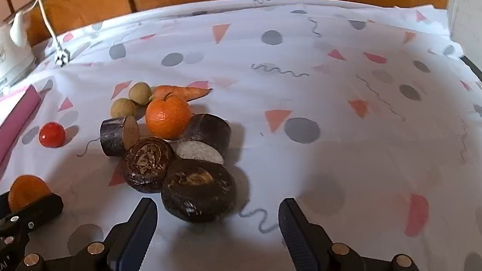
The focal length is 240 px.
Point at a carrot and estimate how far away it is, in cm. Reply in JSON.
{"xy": [197, 91], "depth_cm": 23.2}
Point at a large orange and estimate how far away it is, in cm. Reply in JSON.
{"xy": [168, 115], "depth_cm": 17.8}
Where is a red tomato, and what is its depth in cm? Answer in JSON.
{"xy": [53, 132], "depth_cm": 19.7}
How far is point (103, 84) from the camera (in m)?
0.277
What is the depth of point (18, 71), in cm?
38.3
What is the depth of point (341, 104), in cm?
19.9
